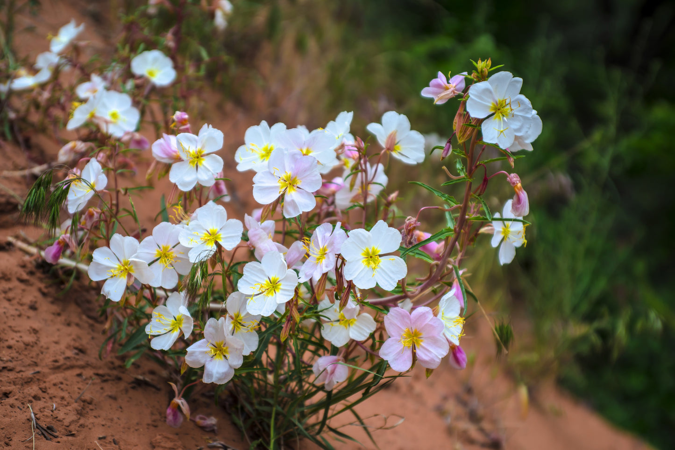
> Does the evening primrose flower at (x=500, y=108) measure less than 10 centimetres from side to side?
A) Yes
B) No
A) Yes
> Is the pink flower at (x=414, y=339) more than 10 centimetres wide, edge to edge?
A) No
B) Yes
A) No
> Report the depth value at the pink flower bud at (x=518, y=197).
A) 53.4 centimetres
B) 24.3 centimetres
A) 53.4 centimetres
> What width must the gripper clear to close on the pink flower bud at (x=518, y=197), in centimetres?
1.3 centimetres
